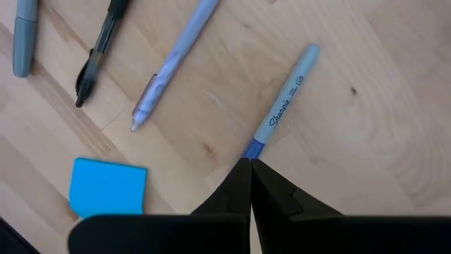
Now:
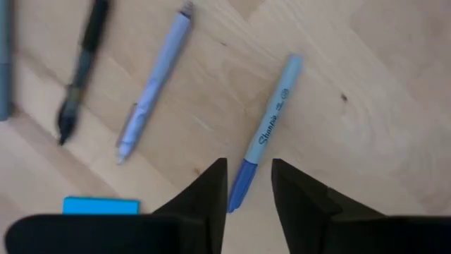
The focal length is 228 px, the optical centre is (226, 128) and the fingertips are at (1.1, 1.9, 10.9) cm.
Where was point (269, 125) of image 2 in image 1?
[281, 109]
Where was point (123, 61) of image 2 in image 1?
[147, 31]
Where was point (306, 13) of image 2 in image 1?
[329, 6]
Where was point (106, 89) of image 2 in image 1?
[127, 56]
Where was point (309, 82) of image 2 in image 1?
[323, 72]
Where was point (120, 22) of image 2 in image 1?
out of view
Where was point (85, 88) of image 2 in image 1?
[108, 54]
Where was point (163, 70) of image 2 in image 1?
[187, 45]
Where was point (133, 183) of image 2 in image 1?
[143, 151]
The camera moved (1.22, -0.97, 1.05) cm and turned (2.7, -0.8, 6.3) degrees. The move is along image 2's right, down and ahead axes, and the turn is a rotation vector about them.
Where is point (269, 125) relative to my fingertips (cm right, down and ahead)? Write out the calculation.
Same point in image 1: (281, 109)
Lens distortion: small
Without the rotation = (281, 109) rotated by (-2.7, 0.8, -6.3) degrees = (282, 114)
Shift in x = 282 - 269 = 13 px
Pixels from centre = 282 - 226 = 56 px
Depth = (focal length * move right - pixels from centre * move ahead) / shift = (228 * 1.22 - 56 * 1.05) / 13 = (278.16 - 58.8) / 13 = 219.36 / 13 = 16.9 cm
Right of the camera = (x - centre x) * depth / focal length = (269 - 226) * 16.9 / 228 = 3.2 cm
Down from the camera = (y - centre y) * depth / focal length = (125 - 128) * 16.9 / 228 = -0.2 cm
Offset = (right, down, depth) - fingertips = (3.2, -0.2, 16.9) - (1.1, 1.9, 10.9) = (2.1, -2.1, 6.0) cm
Between the fingers? no
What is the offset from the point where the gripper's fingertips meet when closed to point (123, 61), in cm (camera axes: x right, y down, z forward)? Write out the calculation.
Same point in image 1: (147, 31)
Lens distortion: small
Without the rotation = (147, 31) rotated by (-2.7, 0.8, -6.3) degrees = (143, 53)
Shift in x = 143 - 123 = 20 px
Pixels from centre = 143 - 226 = -83 px
Depth = (focal length * move right - pixels from centre * move ahead) / shift = (228 * 1.22 - (-83) * 1.05) / 20 = (278.16 - (-87.15)) / 20 = 365.31 / 20 = 18.3 cm
Right of the camera = (x - centre x) * depth / focal length = (123 - 226) * 18.3 / 228 = -8.3 cm
Down from the camera = (y - centre y) * depth / focal length = (61 - 128) * 18.3 / 228 = -5.4 cm
Offset = (right, down, depth) - fingertips = (-8.3, -5.4, 18.3) - (1.1, 1.9, 10.9) = (-9.4, -7.3, 7.4) cm
Between the fingers? no
